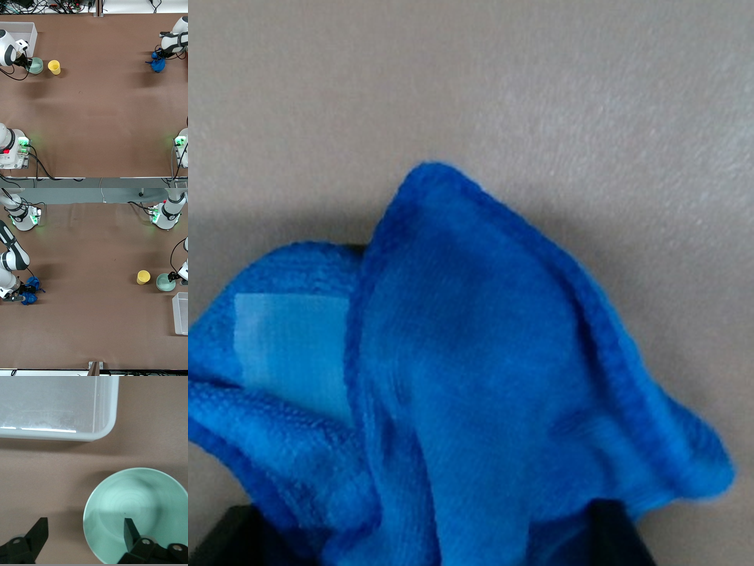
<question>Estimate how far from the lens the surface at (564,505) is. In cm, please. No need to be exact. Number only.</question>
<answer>13</answer>
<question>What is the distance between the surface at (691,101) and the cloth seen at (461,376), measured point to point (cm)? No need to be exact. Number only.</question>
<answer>8</answer>
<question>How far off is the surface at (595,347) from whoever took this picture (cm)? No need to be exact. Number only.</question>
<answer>12</answer>
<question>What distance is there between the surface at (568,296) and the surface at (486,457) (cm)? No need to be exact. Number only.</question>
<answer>4</answer>
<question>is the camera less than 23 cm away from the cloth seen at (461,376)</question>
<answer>Yes.</answer>
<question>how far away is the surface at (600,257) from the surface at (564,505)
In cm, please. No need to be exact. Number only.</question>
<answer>6</answer>
